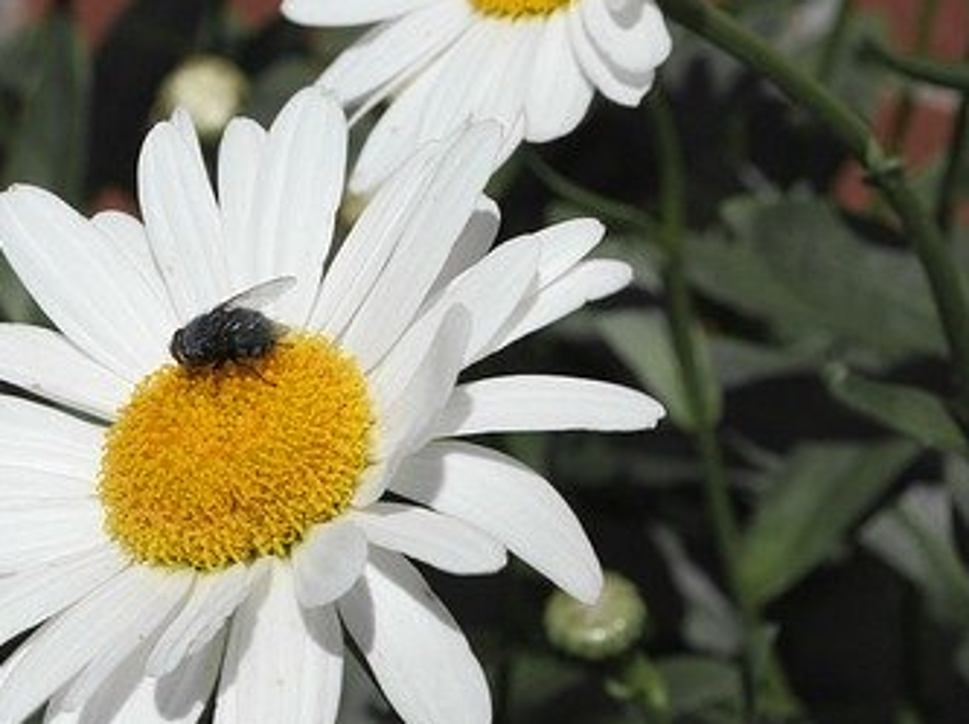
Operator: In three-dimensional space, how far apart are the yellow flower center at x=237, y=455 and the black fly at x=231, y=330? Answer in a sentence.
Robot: The estimated distance from the black fly at x=231, y=330 to the yellow flower center at x=237, y=455 is 11 mm.
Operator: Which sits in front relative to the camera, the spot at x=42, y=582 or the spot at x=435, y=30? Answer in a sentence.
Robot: Between the spot at x=42, y=582 and the spot at x=435, y=30, the one closer to the camera is the spot at x=42, y=582.
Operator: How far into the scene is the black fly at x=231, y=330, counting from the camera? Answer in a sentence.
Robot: From the lens, the black fly at x=231, y=330 is about 300 mm away.
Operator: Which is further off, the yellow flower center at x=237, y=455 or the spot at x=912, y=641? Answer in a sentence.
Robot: Depth comparison of the yellow flower center at x=237, y=455 and the spot at x=912, y=641: the farther is the spot at x=912, y=641.
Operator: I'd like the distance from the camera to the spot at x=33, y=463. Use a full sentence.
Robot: The camera's distance to the spot at x=33, y=463 comes out to 315 mm.
